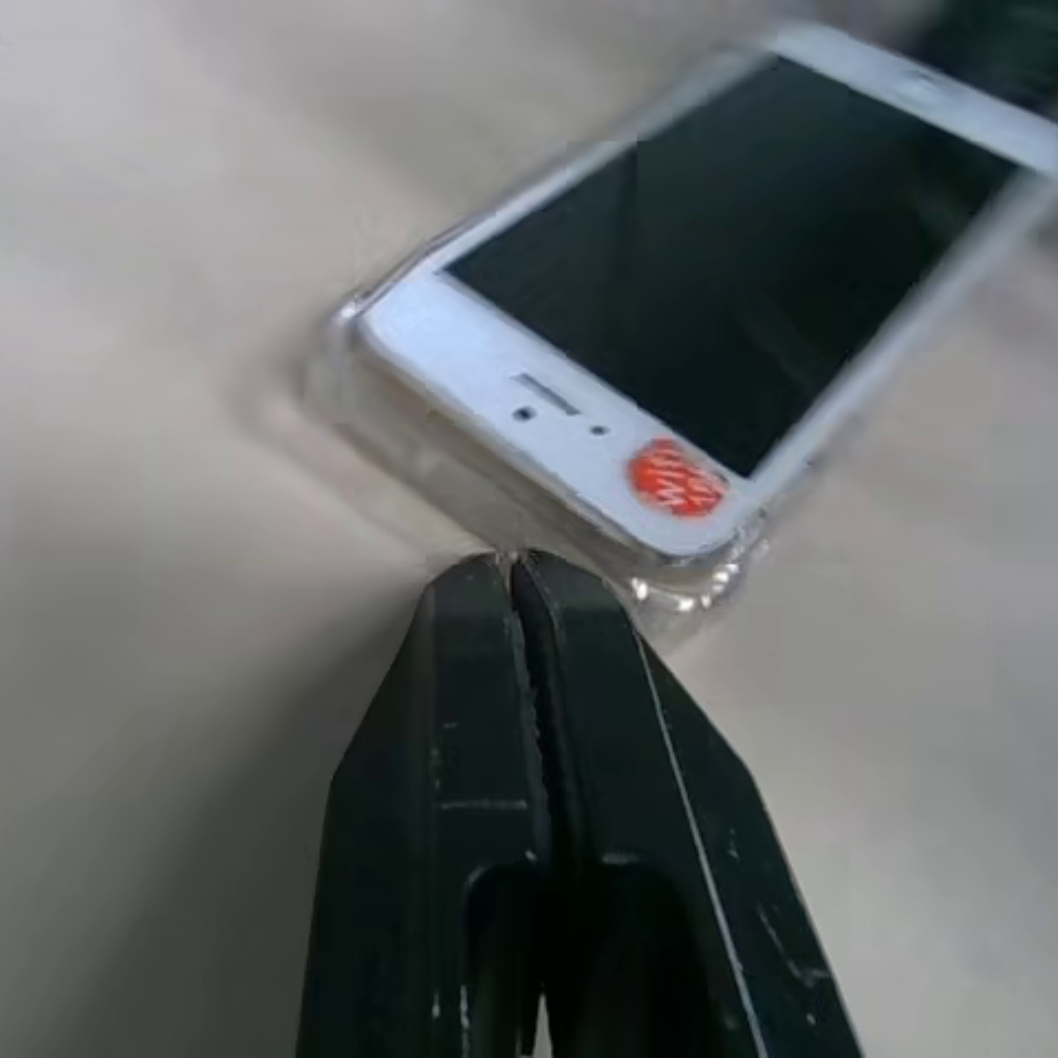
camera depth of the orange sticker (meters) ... 0.109
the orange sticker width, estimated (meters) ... 0.012
